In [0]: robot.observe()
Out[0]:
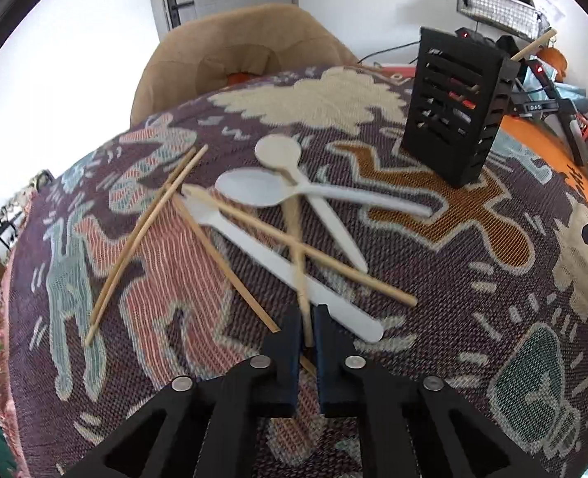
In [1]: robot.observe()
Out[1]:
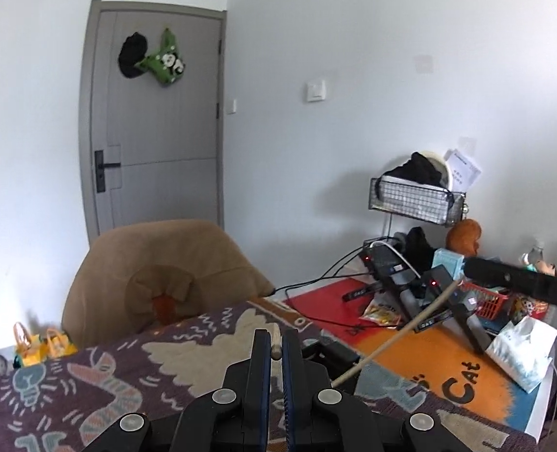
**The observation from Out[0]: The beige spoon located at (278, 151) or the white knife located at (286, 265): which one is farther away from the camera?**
I think the beige spoon.

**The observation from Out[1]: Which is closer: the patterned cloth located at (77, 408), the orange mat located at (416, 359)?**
The patterned cloth is the nearer one.

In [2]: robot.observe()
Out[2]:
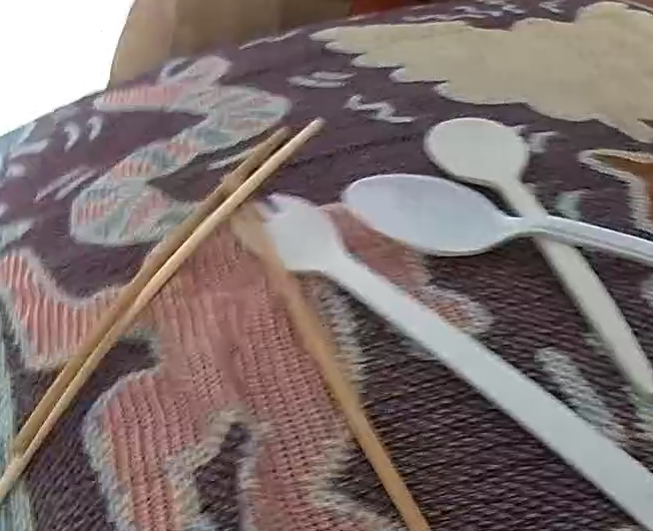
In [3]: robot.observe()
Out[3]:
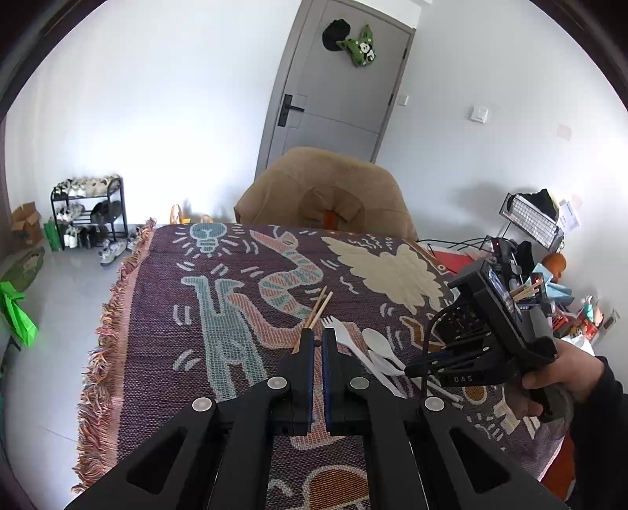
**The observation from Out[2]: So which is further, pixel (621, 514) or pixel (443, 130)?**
Pixel (443, 130) is deeper.

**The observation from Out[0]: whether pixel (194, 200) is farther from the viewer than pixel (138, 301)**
yes

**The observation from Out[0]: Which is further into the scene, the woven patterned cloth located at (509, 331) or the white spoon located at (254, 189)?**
Farther: the white spoon

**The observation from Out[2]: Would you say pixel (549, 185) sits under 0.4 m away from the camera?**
yes

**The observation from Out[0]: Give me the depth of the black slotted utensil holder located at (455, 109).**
0.145 m.

